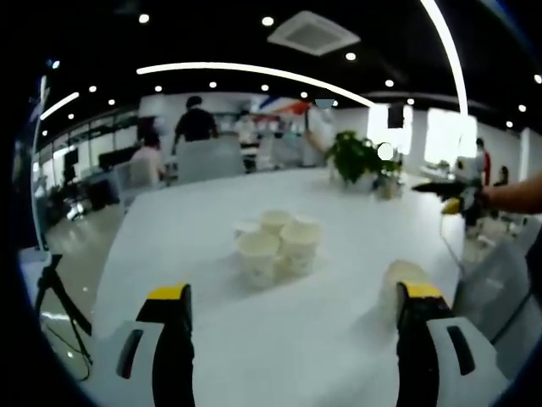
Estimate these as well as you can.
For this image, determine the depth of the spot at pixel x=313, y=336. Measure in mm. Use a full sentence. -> Seen from the camera, the spot at pixel x=313, y=336 lies at a depth of 208 mm.
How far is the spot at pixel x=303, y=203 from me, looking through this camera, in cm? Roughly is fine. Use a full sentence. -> In camera coordinates, the spot at pixel x=303, y=203 has a depth of 69 cm.
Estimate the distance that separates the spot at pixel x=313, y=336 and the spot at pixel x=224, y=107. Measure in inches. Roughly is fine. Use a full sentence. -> In the real scene, the spot at pixel x=313, y=336 and the spot at pixel x=224, y=107 are separated by 207 in, point to point.
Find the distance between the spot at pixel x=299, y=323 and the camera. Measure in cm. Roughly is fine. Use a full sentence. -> Along the camera's viewing axis, the spot at pixel x=299, y=323 is 23 cm out.
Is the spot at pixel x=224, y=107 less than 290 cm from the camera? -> nope
